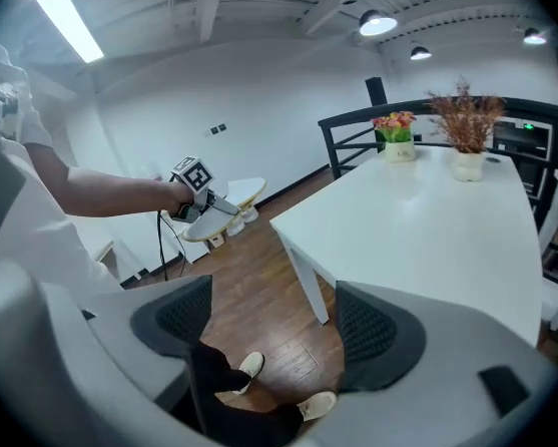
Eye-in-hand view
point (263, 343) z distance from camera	0.88 m
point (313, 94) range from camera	2.30 m
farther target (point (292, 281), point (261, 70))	point (261, 70)
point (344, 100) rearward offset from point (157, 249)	0.77 m
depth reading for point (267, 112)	2.13 m
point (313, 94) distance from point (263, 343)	3.68 m
